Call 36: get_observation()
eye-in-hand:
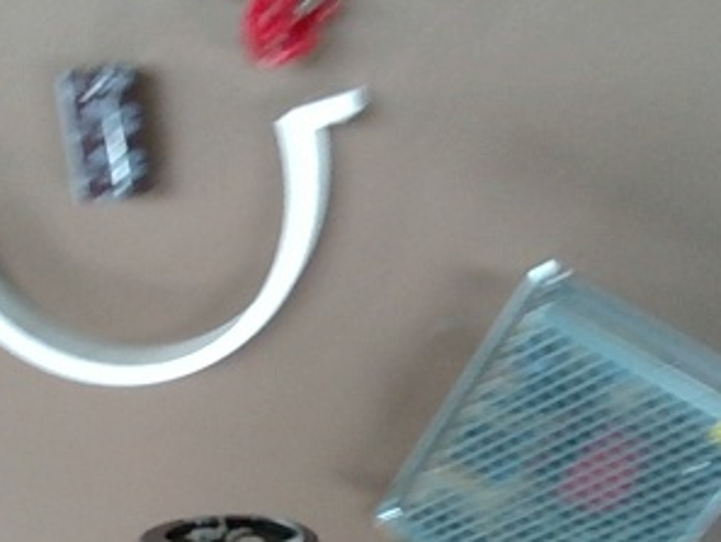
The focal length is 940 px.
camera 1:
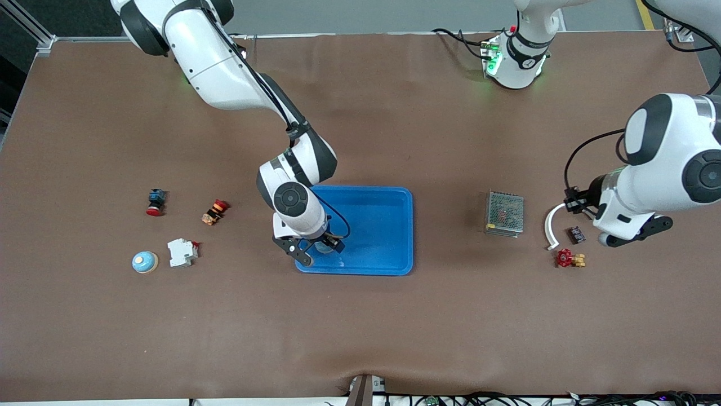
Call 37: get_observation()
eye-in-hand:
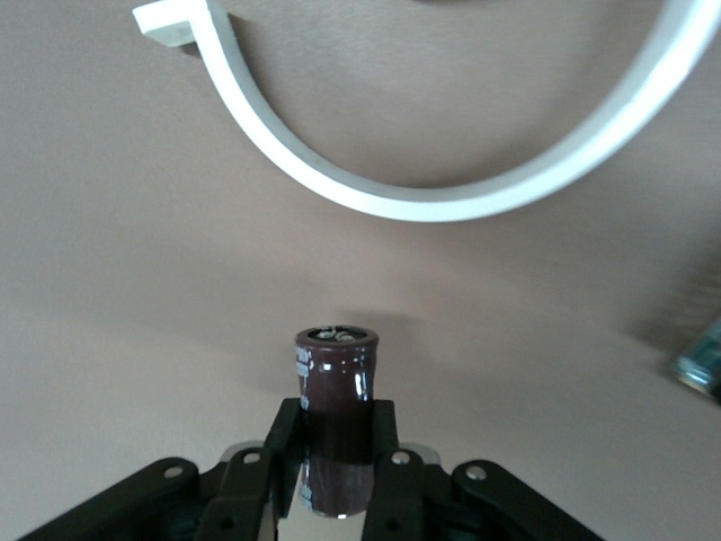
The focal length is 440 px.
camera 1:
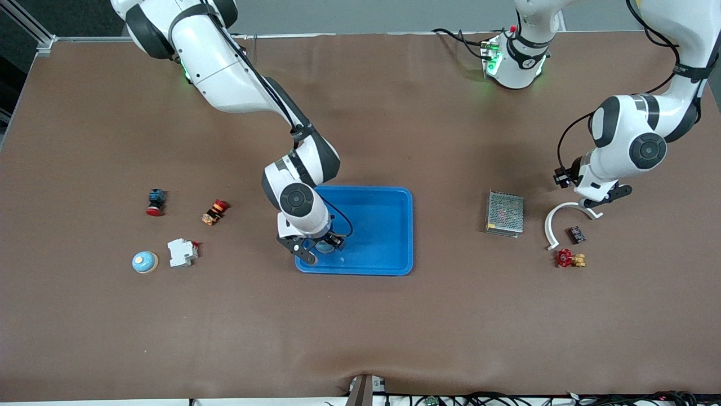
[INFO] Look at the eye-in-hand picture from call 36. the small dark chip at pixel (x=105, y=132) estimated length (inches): 1.9
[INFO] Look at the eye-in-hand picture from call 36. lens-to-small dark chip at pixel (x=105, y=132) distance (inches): 13.7
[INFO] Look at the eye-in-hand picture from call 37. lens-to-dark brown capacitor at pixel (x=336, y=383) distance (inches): 5.6
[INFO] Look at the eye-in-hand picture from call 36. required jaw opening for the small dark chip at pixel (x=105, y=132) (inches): 1.2
